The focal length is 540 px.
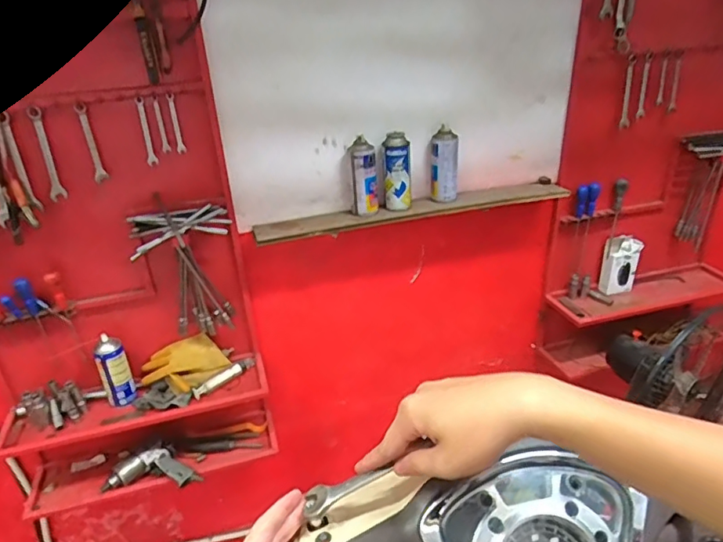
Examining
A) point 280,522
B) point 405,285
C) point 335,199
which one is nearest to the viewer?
point 280,522

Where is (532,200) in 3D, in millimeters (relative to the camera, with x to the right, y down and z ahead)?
(435, -179, 1370)

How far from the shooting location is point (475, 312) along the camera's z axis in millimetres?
1572

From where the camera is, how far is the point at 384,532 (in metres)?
0.447

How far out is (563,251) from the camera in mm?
1552

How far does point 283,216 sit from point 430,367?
68.3 cm

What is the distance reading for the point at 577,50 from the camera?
135.5 cm

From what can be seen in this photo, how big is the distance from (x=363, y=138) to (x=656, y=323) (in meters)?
1.050

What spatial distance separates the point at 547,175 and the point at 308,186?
63.9cm

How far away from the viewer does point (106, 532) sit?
4.927ft

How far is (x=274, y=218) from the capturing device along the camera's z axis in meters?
1.268

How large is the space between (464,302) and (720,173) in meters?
0.828

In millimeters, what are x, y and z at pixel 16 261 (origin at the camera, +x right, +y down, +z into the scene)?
(-708, -18, 1103)

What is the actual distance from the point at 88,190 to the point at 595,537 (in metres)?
1.055

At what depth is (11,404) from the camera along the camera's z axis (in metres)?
1.265

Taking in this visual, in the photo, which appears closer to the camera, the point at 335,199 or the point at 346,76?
the point at 346,76

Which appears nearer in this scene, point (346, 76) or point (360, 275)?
point (346, 76)

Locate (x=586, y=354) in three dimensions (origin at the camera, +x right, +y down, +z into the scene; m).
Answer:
(0.704, 0.261, 1.684)

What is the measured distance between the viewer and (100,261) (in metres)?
1.168

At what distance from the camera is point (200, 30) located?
1037 millimetres

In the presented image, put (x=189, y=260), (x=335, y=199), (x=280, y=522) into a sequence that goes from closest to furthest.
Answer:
(x=280, y=522) < (x=189, y=260) < (x=335, y=199)

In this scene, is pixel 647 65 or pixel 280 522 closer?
pixel 280 522

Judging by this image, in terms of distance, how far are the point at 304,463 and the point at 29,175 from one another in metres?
1.088
